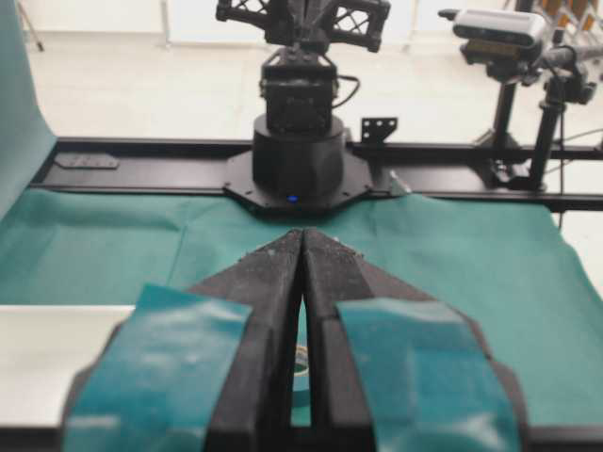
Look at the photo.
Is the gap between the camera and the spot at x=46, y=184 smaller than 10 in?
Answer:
No
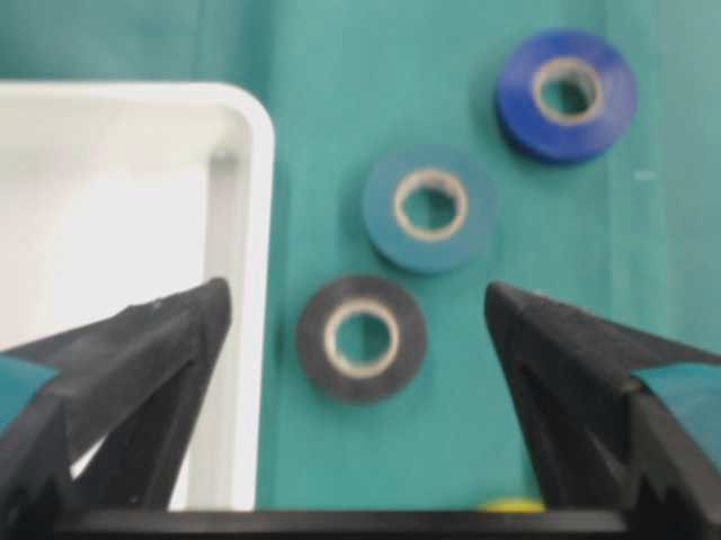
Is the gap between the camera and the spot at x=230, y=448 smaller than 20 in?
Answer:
Yes
